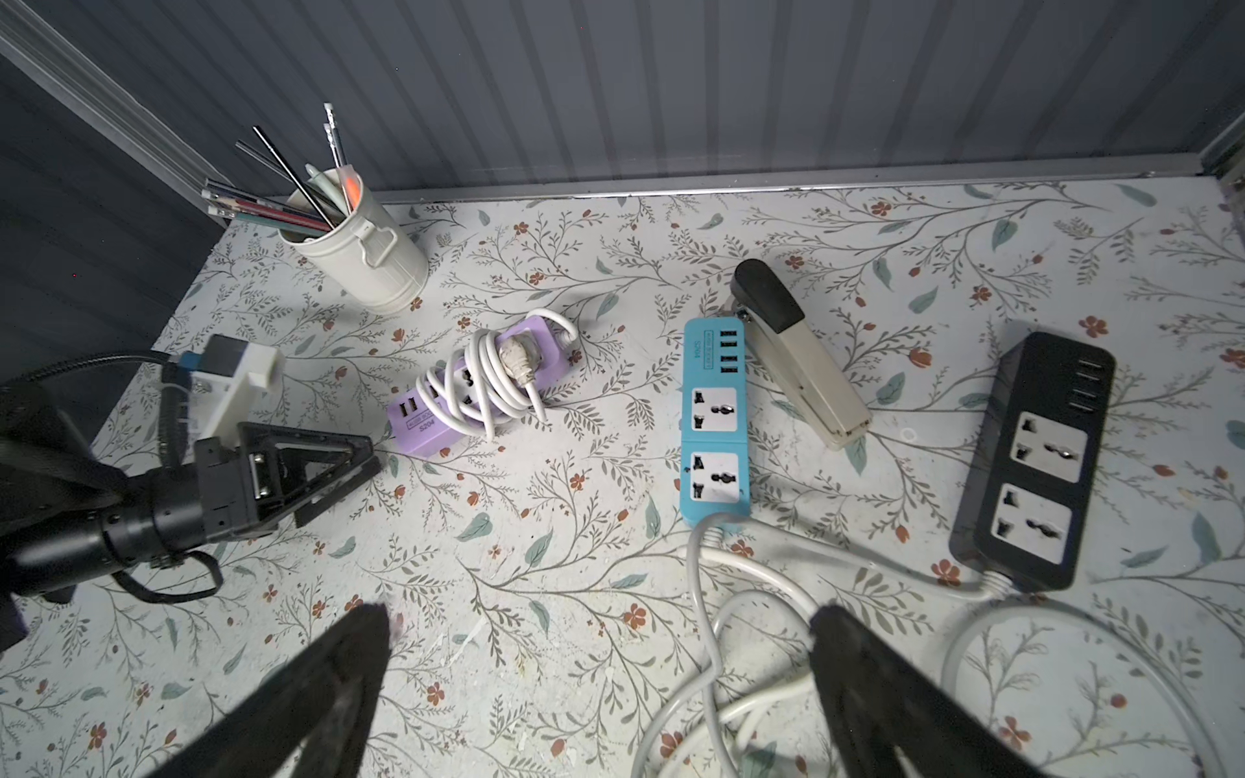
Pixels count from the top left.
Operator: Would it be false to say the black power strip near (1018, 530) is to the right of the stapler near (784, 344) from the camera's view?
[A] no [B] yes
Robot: A
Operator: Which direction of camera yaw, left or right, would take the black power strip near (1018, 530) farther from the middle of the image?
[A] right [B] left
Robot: B
